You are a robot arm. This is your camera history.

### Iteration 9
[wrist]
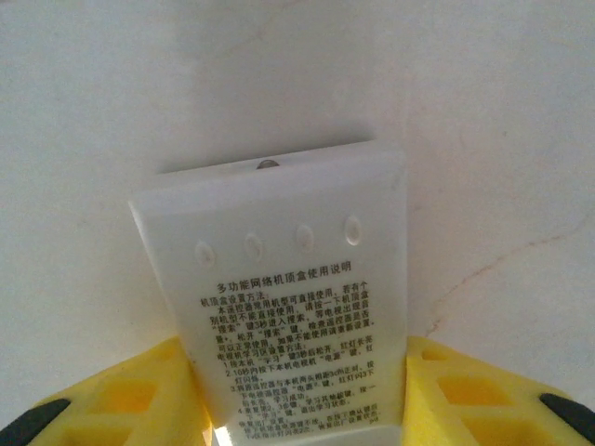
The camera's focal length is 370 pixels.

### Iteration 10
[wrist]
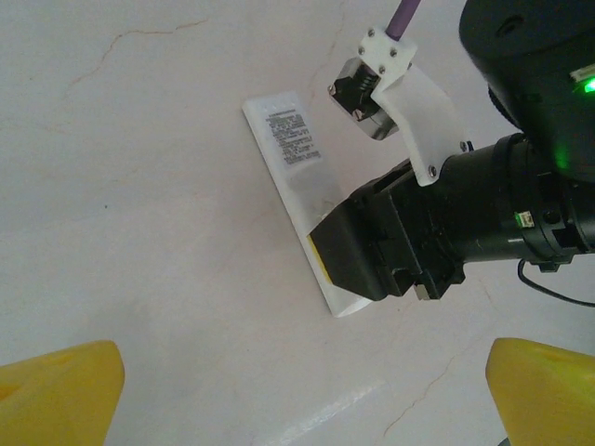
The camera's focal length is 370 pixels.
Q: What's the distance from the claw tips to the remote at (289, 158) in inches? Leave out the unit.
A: 8.0
